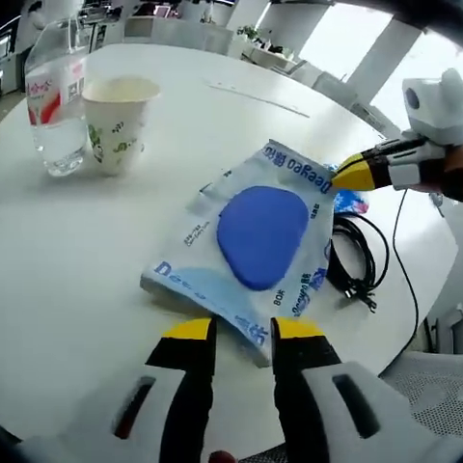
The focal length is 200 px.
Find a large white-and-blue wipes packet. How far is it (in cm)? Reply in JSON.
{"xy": [192, 269], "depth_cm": 14.0}
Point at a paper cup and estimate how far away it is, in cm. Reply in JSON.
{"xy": [117, 105], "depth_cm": 10.4}
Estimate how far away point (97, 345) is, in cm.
9.0
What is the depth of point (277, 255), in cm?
16.8
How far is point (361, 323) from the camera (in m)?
0.180
